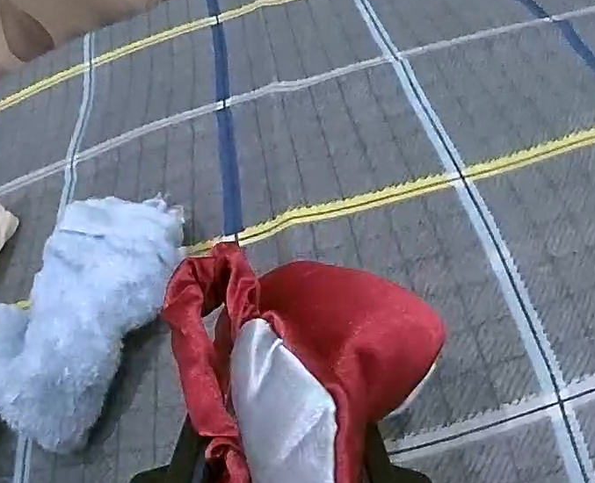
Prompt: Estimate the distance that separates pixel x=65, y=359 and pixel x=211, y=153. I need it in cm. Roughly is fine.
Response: They're about 14 cm apart.

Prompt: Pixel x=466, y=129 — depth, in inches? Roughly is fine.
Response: Approximately 10 in.

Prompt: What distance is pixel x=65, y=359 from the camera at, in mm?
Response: I'd say 182 mm.

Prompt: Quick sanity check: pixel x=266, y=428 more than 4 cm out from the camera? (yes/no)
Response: Yes.

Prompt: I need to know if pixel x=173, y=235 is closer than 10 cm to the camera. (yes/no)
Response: No.

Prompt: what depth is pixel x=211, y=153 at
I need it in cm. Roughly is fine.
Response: That's 29 cm.

